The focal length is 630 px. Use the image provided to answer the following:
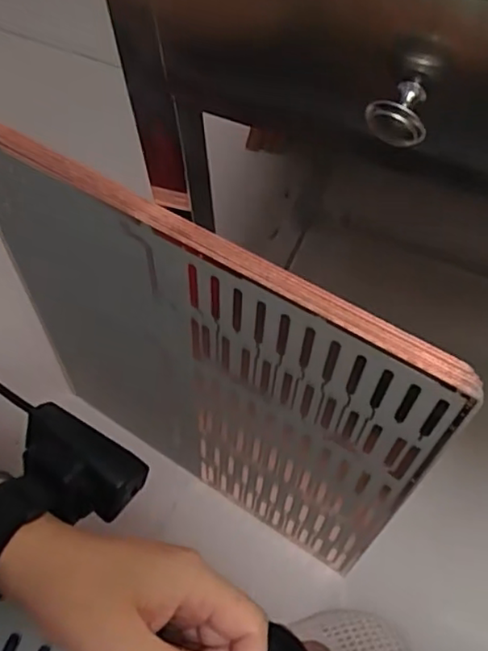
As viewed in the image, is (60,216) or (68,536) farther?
(60,216)

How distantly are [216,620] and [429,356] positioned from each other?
19.0 cm

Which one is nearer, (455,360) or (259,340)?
(455,360)

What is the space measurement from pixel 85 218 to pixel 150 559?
0.27 m

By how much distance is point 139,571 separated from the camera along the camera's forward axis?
299mm

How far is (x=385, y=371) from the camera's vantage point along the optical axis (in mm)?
404

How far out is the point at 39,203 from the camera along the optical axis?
1.632 ft

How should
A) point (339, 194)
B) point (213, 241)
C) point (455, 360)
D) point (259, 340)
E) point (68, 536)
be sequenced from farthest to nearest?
point (339, 194) > point (259, 340) > point (213, 241) > point (455, 360) > point (68, 536)

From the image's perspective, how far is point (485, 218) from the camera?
0.78 meters

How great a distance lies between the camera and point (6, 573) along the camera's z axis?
0.990 ft

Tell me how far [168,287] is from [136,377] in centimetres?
21.7

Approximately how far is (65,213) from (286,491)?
36.9 cm

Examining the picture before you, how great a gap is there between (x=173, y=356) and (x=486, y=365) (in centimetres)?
52.3

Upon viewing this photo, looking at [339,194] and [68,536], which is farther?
[339,194]

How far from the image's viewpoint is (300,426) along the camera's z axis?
1.766 feet

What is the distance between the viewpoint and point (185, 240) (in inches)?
16.71

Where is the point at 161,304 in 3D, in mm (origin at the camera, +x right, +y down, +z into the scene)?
(-67, -17, 513)

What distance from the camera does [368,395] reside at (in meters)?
0.44

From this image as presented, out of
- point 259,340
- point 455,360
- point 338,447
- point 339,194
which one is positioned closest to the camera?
point 455,360

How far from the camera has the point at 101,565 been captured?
303mm

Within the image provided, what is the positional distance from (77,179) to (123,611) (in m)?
0.29

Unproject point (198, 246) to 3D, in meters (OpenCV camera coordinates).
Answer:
(-0.030, -0.053, 0.422)

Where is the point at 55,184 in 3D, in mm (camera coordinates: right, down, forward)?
(-139, -105, 464)
